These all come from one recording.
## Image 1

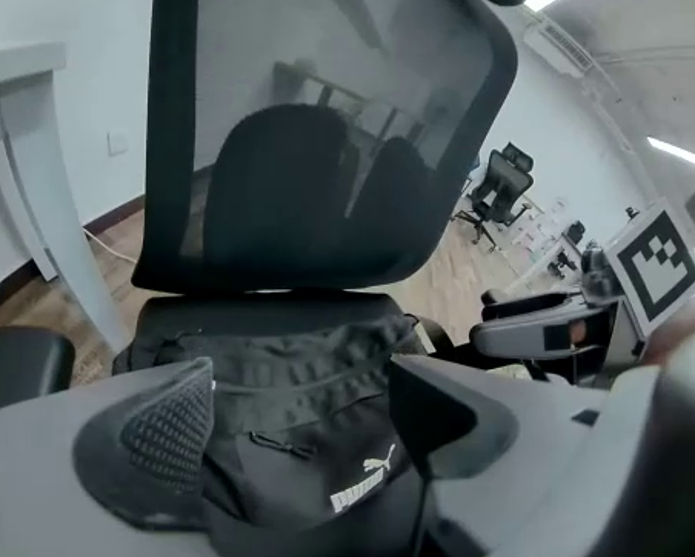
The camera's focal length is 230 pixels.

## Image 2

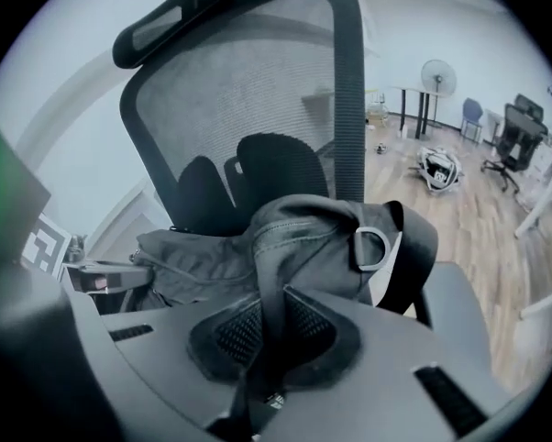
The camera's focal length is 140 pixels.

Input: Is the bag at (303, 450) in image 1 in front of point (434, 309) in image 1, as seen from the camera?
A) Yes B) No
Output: A
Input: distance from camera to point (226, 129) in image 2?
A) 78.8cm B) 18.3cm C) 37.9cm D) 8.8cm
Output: B
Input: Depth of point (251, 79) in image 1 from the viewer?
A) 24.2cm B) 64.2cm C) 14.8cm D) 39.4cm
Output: C
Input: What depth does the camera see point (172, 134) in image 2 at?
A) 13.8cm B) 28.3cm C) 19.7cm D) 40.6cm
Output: C
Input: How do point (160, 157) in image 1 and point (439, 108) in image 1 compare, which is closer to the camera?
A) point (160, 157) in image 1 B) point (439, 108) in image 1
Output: A
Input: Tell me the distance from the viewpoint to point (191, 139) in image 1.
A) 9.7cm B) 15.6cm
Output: B
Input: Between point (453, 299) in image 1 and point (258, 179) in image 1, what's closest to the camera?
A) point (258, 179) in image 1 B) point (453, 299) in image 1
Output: A
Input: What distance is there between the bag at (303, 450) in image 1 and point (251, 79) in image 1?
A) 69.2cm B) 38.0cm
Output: B
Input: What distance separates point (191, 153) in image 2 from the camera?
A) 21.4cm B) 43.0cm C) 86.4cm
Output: A
